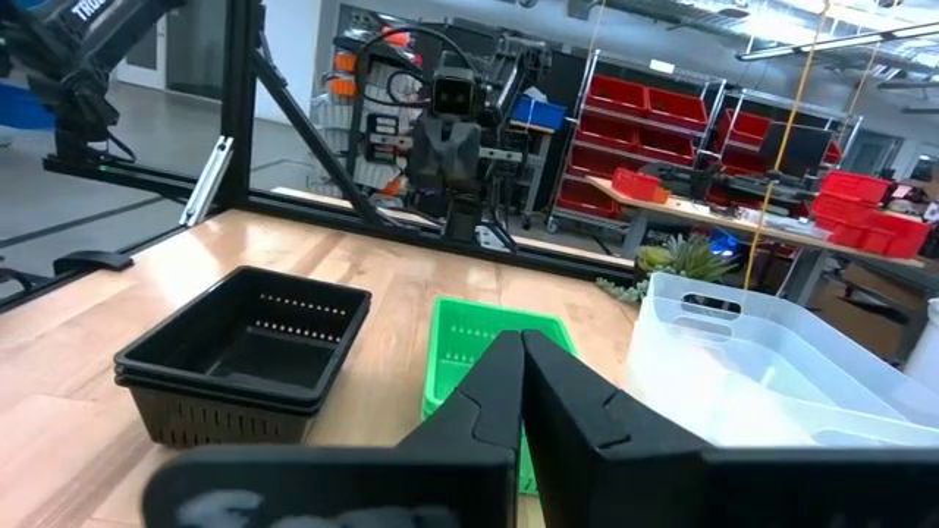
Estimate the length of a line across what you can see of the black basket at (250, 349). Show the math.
Actual span ~ 16.5 cm
Edge pixels: (150, 431), (352, 287)
Span in pixels = sqrt((352 - 150)**2 + (431 - 287)**2) = 248 px
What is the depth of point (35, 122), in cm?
306.4
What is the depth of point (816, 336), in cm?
38.6
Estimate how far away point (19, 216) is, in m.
2.40
